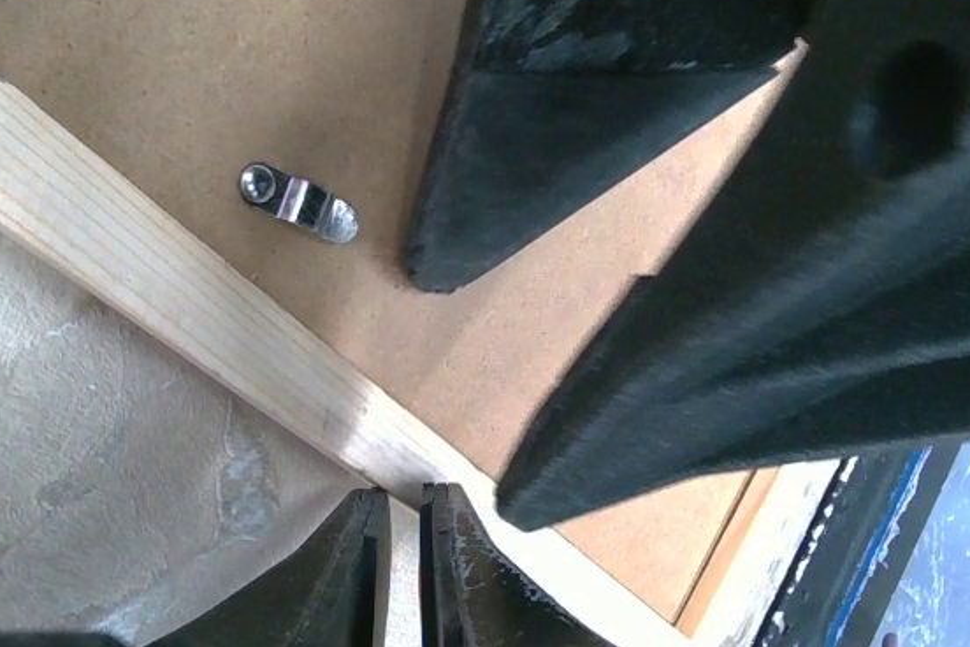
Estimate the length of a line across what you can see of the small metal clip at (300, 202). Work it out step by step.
True size ≈ 2.2 cm
Edges: (241, 175), (358, 229)
Size in the image = √((358 − 241)² + (229 − 175)²) = 129 px
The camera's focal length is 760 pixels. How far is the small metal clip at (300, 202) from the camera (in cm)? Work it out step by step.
Depth = focal length × true size / size in the image = 760 × 2.2 / 129 = 13.0 cm
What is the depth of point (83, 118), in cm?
10.5
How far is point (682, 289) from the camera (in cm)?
7.3
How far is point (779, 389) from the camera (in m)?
0.09
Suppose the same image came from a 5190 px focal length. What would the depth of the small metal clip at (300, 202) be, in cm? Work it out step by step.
Depth = focal length × true size / size in the image = 5190 × 2.2 / 129 = 88.5 cm
